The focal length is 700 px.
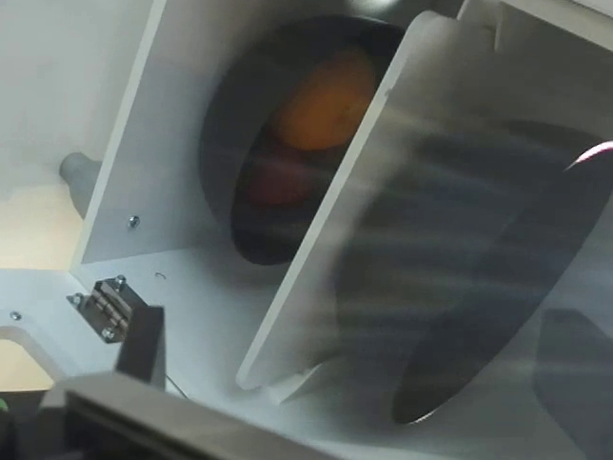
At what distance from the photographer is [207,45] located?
397 millimetres

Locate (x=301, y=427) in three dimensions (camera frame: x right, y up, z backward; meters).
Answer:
(-0.004, -0.110, -0.391)

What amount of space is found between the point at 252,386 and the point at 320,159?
0.17m

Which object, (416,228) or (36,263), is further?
(36,263)

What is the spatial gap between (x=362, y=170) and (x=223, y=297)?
0.603 feet

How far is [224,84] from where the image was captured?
1.341 feet

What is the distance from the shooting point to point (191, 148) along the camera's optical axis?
0.44 m

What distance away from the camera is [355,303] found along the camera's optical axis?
34.7cm

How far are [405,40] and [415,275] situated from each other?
0.351ft

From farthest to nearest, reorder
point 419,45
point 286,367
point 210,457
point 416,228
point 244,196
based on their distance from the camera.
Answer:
point 244,196
point 286,367
point 416,228
point 419,45
point 210,457

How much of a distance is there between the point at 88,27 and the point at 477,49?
230mm

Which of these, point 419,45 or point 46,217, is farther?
point 46,217

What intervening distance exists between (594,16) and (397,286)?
14.2 centimetres

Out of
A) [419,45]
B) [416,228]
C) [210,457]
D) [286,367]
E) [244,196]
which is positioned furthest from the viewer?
[244,196]

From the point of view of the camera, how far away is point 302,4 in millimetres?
436

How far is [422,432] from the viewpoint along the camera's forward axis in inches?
16.96

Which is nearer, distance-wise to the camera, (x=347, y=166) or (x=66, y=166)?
(x=347, y=166)

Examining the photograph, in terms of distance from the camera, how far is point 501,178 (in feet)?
1.08

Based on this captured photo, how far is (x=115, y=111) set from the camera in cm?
46.9

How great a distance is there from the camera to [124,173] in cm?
40.7

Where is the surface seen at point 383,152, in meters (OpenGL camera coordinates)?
(0.033, 0.034, -0.319)

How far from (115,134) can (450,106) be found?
0.607 ft

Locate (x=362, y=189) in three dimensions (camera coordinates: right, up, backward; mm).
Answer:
(25, 19, -324)
